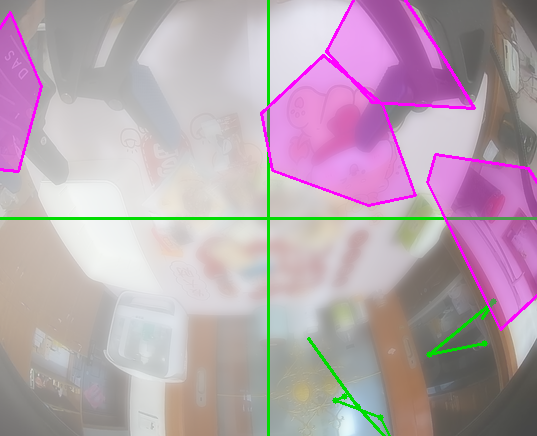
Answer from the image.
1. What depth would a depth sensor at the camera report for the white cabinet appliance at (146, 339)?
approximately 476 millimetres
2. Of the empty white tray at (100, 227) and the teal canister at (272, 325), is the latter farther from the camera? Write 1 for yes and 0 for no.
1
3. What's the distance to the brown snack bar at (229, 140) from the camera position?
approximately 276 millimetres
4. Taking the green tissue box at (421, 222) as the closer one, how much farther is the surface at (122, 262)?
approximately 66 millimetres
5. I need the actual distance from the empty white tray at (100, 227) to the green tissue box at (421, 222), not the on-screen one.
approximately 751 millimetres
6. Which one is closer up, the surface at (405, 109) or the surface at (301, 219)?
the surface at (405, 109)
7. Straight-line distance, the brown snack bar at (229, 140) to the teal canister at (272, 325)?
approximately 572 millimetres
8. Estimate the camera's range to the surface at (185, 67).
approximately 213 millimetres
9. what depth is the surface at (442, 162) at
approximately 332 millimetres
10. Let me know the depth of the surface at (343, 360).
approximately 577 millimetres
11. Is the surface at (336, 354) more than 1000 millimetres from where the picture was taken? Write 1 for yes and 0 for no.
0
